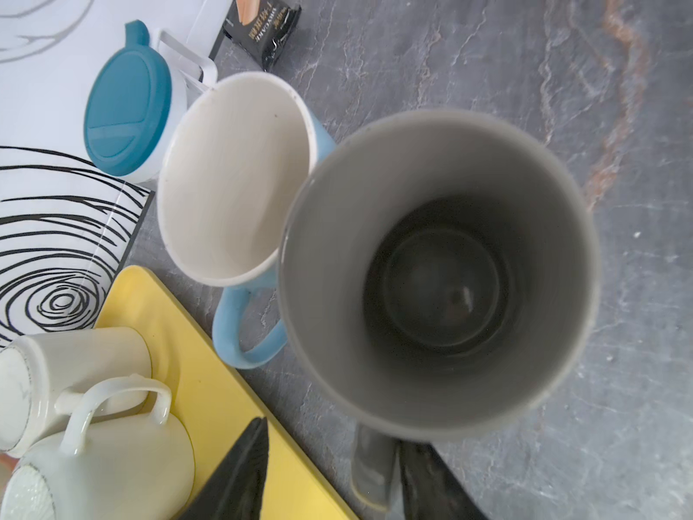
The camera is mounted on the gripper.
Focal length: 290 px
Determine the distance from point (608, 72) to point (195, 489). Answer in m. Tell me briefly.
Around 0.381 m, point to point.
how far away is point (44, 120) from point (188, 212)
Answer in m. Answer in a sentence.
That's roughly 0.234 m.
From where the camera stands, is point (188, 212) or point (44, 120) closer? Tell me briefly.
Point (188, 212), by the look of it.
I want to know how far point (201, 470) is from the camera. Answer in m. Answer in a sentence.
The depth is 0.228 m.
Let me check the distance from point (288, 105) to point (95, 49). Answer in m. Answer in a sentence.
The distance is about 0.260 m.
